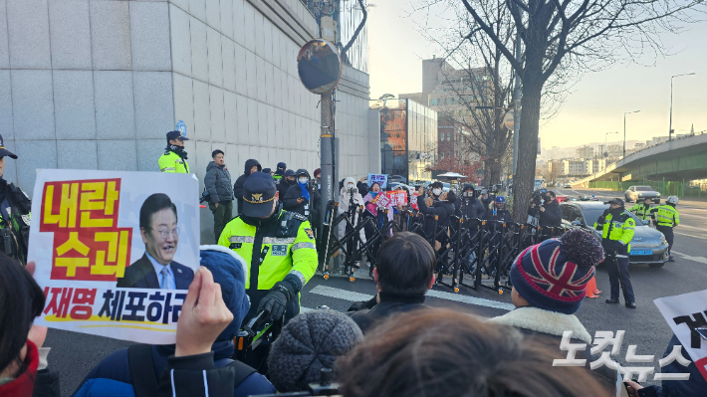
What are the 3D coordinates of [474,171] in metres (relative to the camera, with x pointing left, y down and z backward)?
(-12.54, -2.79, -45.47)

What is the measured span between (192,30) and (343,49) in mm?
12325

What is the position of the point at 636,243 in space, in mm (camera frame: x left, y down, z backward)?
(-7007, 1108, -10852)

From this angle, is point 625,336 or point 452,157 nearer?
point 625,336

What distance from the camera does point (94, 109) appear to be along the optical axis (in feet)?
29.7

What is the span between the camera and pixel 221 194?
9.23 meters

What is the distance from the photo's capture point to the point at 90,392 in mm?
1540

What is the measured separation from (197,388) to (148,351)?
355 millimetres

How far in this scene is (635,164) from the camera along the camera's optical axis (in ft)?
221

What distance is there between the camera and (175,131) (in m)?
7.51

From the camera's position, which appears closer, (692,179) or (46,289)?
(46,289)

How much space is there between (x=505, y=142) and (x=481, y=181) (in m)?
18.3

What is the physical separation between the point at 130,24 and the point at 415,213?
310 inches

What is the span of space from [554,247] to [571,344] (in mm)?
640

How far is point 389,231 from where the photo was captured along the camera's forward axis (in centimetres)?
1007

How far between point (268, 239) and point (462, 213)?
941cm

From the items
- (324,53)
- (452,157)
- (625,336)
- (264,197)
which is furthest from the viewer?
(452,157)

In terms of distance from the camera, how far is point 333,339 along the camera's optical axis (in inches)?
60.3

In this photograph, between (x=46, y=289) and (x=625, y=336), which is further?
(x=625, y=336)

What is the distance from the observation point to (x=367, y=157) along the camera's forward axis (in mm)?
33188

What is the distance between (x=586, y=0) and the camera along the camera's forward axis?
962 cm

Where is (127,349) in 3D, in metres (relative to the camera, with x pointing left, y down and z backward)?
(0.84, 0.56, -1.63)

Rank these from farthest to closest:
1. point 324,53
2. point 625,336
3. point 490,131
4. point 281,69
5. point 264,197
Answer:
point 490,131, point 281,69, point 324,53, point 625,336, point 264,197
